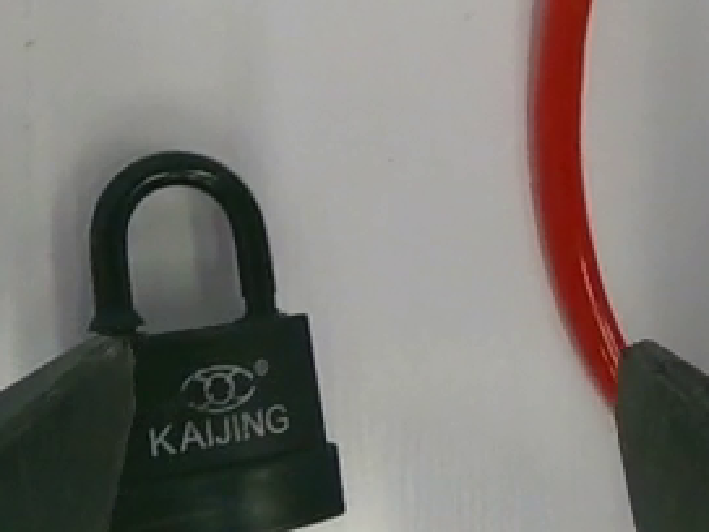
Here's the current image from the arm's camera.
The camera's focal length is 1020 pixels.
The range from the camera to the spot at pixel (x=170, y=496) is 22 centimeters.
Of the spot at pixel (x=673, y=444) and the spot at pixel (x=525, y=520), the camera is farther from the spot at pixel (x=525, y=520).
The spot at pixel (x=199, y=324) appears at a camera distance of 25 centimeters.
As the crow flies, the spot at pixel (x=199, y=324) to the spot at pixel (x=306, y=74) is 7 centimeters.
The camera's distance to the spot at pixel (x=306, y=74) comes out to 26 centimeters.
